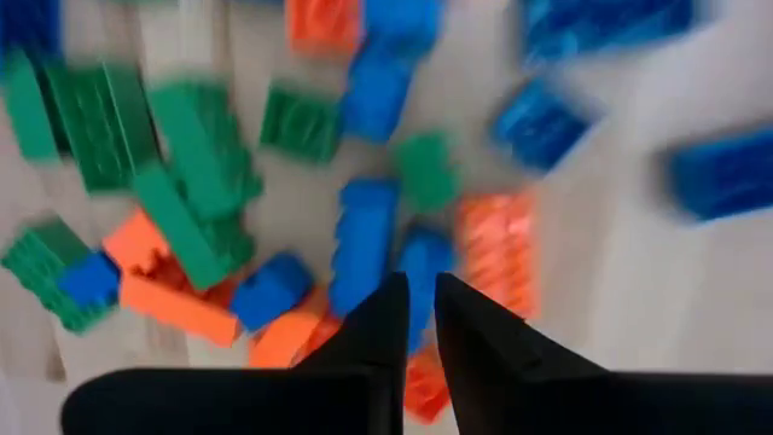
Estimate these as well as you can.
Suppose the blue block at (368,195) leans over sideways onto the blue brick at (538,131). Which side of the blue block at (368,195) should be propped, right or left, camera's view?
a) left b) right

b

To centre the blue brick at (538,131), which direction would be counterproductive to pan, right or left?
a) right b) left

b

